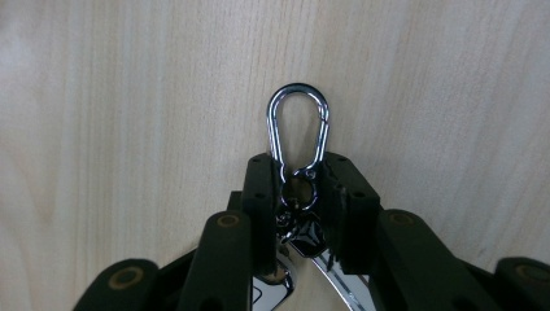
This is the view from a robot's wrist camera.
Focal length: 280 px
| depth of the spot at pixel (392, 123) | 10 cm |
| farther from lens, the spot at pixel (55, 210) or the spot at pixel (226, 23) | the spot at pixel (55, 210) |
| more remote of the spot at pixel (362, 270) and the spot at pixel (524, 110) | the spot at pixel (524, 110) |
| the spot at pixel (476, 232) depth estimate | 11 cm |
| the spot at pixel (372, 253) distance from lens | 7 cm |
